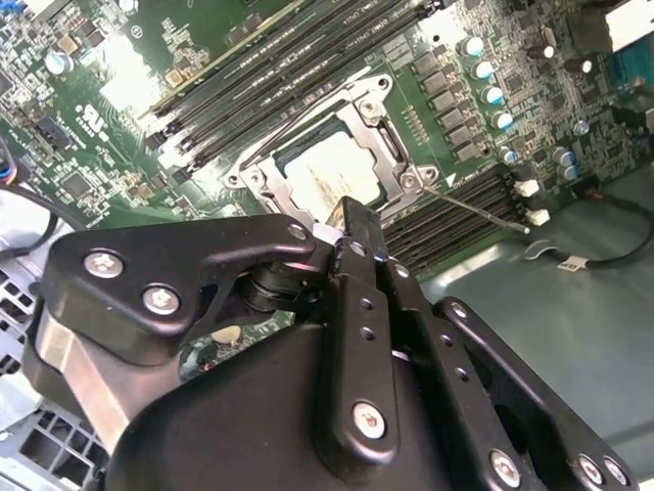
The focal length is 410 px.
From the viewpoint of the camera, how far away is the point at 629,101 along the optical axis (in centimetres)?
20.5

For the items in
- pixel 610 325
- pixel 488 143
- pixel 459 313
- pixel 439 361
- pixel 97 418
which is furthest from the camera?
pixel 488 143

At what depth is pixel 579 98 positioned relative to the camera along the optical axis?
213 millimetres

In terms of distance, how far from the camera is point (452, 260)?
25.4cm

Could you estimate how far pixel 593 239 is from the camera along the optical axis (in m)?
0.213

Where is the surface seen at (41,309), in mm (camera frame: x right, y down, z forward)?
(-50, 12, 70)

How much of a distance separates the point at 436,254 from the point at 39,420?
0.250 m

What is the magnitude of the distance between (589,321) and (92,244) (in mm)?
199

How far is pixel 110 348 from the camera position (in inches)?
2.60

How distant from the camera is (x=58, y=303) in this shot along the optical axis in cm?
6.5

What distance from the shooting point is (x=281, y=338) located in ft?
0.266

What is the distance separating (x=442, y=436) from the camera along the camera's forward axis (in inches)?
2.89

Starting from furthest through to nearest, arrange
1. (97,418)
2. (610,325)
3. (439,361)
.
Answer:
(610,325)
(439,361)
(97,418)

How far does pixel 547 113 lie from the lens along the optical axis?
215 millimetres

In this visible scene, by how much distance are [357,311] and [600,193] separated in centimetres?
20.1

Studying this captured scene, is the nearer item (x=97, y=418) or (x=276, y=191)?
(x=97, y=418)

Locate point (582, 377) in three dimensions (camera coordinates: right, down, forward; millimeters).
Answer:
(106, 55, 164)

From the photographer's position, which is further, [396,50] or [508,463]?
[396,50]

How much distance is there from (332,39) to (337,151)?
5.4 cm

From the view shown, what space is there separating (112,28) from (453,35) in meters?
0.163

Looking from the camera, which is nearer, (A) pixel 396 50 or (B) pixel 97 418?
(B) pixel 97 418

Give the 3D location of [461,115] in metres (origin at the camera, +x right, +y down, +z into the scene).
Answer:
(0.072, -0.068, 0.212)

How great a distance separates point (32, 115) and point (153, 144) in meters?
0.064
